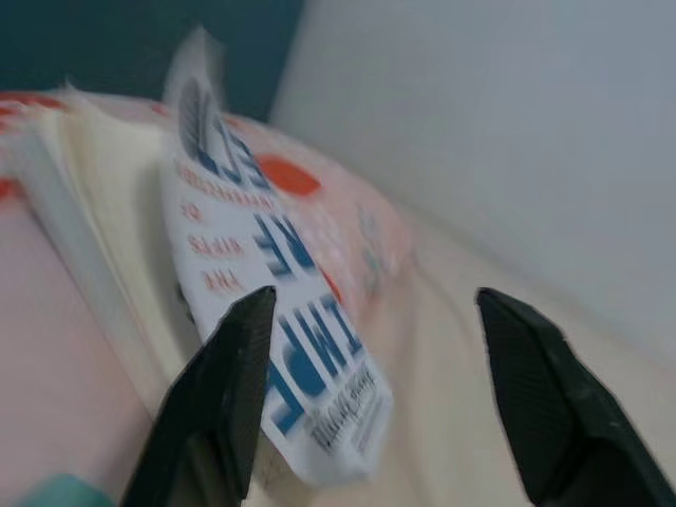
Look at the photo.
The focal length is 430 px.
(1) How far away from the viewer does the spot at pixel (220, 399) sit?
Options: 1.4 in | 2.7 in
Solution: 2.7 in
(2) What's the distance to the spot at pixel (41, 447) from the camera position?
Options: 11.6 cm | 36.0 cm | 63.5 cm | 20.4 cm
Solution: 11.6 cm
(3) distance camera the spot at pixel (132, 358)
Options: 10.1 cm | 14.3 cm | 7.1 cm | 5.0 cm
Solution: 14.3 cm
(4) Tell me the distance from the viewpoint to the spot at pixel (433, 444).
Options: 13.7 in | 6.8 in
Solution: 13.7 in
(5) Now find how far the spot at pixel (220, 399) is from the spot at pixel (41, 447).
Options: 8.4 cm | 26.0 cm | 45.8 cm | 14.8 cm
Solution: 8.4 cm
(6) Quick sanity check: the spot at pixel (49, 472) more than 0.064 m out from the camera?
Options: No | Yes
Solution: Yes
